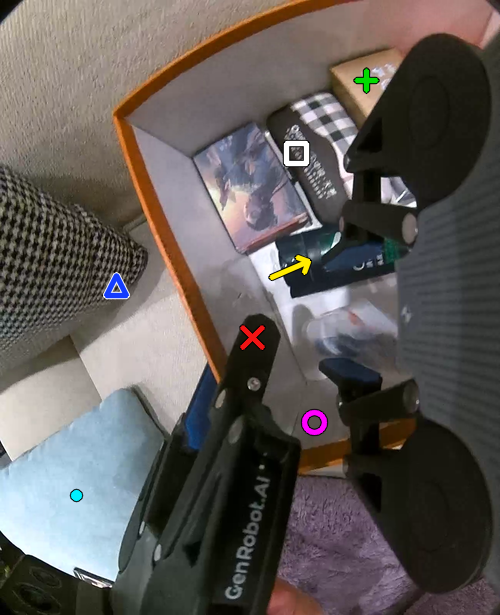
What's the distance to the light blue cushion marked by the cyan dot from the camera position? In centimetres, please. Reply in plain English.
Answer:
It's 21.1 centimetres away.
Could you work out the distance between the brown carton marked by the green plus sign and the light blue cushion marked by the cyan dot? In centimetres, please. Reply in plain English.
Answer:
~44.0 centimetres
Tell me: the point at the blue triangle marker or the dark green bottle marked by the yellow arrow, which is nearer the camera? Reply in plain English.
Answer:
The dark green bottle marked by the yellow arrow, by the look of it.
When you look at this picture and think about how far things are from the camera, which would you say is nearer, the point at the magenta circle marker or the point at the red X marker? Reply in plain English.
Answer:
The point at the red X marker, I think.
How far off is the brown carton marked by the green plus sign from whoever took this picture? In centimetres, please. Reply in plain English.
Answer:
Depth: 14.1 centimetres.
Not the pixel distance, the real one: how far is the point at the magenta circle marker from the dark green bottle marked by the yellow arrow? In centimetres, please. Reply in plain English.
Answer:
Around 10.1 centimetres, point to point.
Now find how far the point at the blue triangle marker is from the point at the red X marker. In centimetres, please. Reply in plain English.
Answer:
I'd say 16.6 centimetres.
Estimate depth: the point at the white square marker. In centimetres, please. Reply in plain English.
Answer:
It's roughly 18.8 centimetres from the lens.
